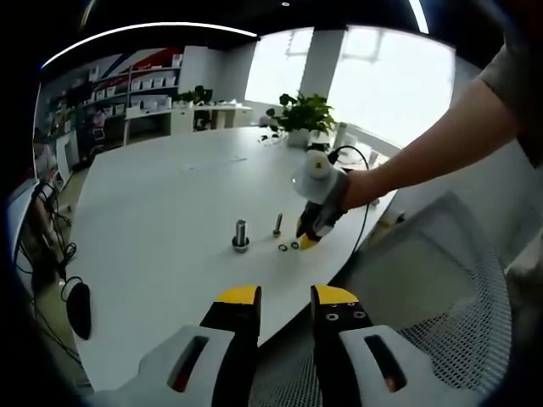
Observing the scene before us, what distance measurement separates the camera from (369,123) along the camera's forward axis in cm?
227.1

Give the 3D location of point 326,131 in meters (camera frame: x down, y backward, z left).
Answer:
(-0.480, -1.060, -0.272)

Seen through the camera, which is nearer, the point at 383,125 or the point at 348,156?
the point at 348,156

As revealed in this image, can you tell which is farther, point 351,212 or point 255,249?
point 351,212

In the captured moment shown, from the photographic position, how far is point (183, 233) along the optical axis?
0.352 meters

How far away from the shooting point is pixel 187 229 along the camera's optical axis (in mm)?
366

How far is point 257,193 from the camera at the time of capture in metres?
0.545

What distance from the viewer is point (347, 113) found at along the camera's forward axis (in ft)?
8.009

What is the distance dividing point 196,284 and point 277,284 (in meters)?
0.145

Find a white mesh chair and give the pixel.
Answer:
(442,306)

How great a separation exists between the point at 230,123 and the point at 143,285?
12.270 feet

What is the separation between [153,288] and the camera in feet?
0.753

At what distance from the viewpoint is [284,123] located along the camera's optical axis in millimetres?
974

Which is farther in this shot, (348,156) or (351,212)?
(348,156)

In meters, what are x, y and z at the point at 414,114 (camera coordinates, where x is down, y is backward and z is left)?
(-1.272, -1.751, -1.806)

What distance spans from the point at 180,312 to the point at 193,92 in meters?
3.717

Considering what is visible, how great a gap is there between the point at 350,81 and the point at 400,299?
9.859ft

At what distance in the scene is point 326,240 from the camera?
1.399ft
